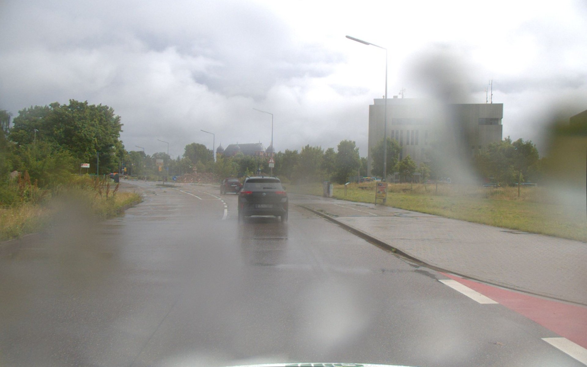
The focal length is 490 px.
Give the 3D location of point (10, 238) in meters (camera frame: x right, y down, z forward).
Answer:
(-6.46, 1.24, 11.08)

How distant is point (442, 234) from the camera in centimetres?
1298

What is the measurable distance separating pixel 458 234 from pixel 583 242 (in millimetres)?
2779

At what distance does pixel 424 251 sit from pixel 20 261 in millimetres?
9363

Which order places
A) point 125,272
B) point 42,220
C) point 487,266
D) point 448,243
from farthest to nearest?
point 42,220, point 448,243, point 487,266, point 125,272

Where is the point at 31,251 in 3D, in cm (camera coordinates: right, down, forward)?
(-673, 171, 1247)

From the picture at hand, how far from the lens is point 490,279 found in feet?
25.4

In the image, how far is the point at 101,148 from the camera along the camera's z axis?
66897 millimetres

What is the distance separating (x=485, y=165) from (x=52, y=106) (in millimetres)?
53358

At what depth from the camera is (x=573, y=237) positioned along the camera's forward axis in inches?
477

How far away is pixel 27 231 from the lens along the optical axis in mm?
12119

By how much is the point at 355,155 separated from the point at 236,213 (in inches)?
2264

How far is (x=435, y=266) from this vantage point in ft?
28.6

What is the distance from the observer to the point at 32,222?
12717 mm

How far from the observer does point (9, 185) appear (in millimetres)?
19936

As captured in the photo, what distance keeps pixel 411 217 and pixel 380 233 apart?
17.9 feet

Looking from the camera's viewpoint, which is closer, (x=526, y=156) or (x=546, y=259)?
(x=546, y=259)

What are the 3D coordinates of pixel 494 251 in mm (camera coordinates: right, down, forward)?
(3963, 1365, 9955)

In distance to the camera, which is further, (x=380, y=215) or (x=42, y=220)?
(x=380, y=215)

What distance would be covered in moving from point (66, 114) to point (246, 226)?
48772 mm

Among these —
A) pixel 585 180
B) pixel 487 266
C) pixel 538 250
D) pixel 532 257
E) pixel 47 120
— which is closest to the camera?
pixel 487 266

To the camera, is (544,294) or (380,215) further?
(380,215)

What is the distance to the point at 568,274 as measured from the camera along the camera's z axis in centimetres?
790
